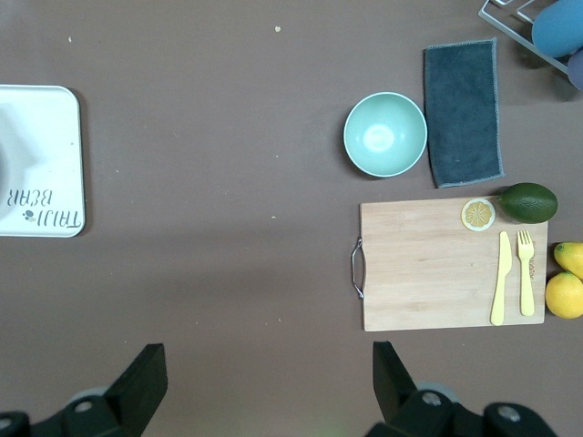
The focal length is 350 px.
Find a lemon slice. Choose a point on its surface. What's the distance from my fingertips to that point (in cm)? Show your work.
Where the fingertips would meet: at (270, 348), depth ≈ 16.4 cm
Lemon slice: at (478, 213), depth ≈ 61.5 cm
Ahead = object depth - fingertip depth = 61.5 - 16.4 = 45.1 cm
Right of the fingertips ≈ 33.6 cm
Down from the fingertips ≈ -7.1 cm
Distance = √(ahead² + right² + down²) = √(45.1² + 33.6² + (-7.1)²) = 56.7 cm
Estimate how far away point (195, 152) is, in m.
0.620
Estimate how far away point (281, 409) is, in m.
0.678
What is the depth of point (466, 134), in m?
0.609
